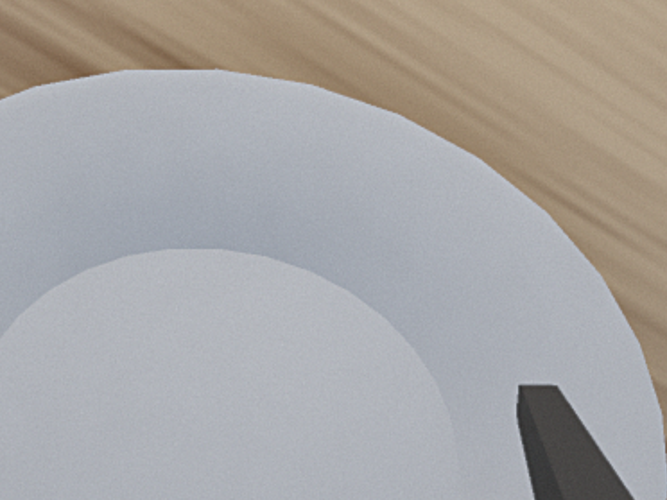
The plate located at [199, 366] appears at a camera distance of 23.2 cm.
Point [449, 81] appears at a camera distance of 20.9 cm.
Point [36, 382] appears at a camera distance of 23.5 cm.
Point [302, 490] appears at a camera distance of 24.4 cm.
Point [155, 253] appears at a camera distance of 22.1 cm.
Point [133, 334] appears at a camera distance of 22.9 cm.
